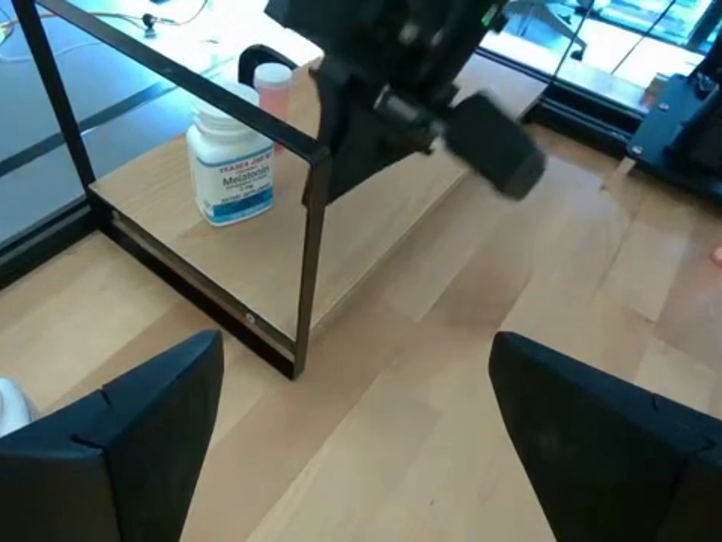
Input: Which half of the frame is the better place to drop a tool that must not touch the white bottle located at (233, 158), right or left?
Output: right
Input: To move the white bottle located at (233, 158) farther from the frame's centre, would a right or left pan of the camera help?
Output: right
